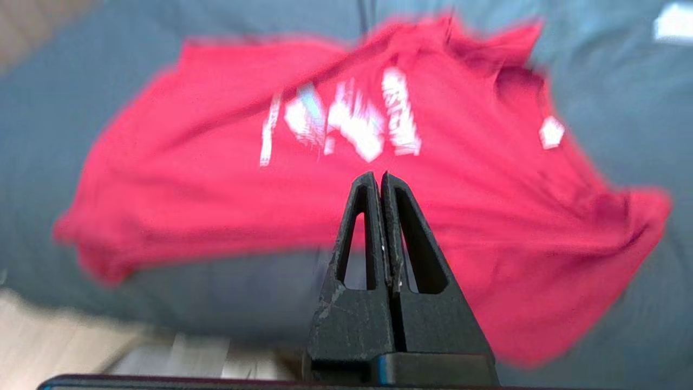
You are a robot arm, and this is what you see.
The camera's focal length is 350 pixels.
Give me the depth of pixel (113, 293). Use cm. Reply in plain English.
Somewhere near 40.5 cm.
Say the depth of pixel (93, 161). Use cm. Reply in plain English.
Maybe 40.1 cm.
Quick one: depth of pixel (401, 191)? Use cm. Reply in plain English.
I'd estimate 11.4 cm.
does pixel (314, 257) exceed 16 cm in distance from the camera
yes
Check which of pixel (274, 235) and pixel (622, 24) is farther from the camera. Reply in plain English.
I think pixel (622, 24).
